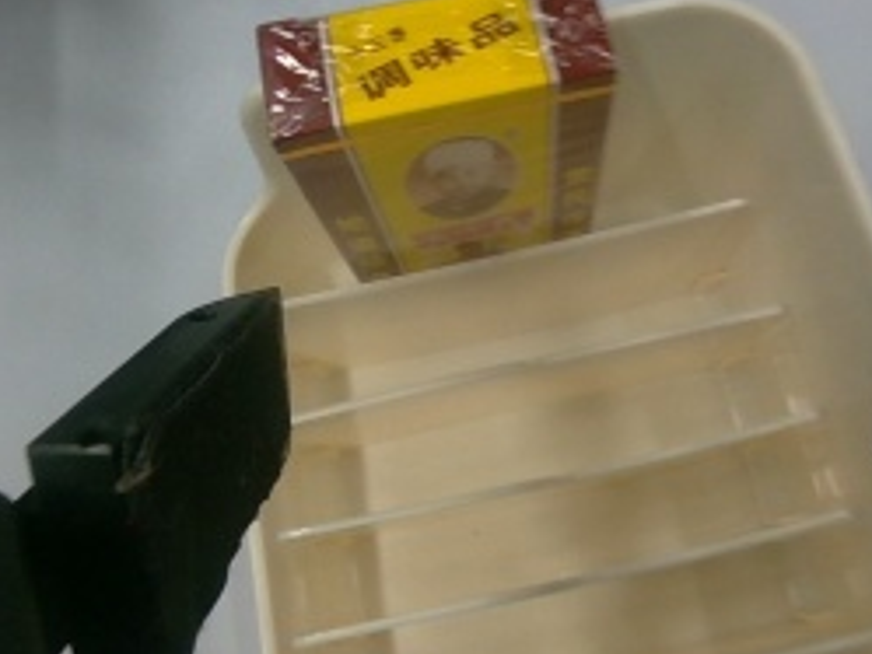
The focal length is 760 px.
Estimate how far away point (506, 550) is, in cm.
22.2
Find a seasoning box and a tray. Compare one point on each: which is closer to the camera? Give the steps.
Seasoning box: pixel (436, 96), depth ≈ 12.4 cm
Tray: pixel (590, 526), depth ≈ 22.4 cm
Depths: 12.4 < 22.4
Closer to the camera: seasoning box
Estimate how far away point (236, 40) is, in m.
0.284
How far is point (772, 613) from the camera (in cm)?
21.5
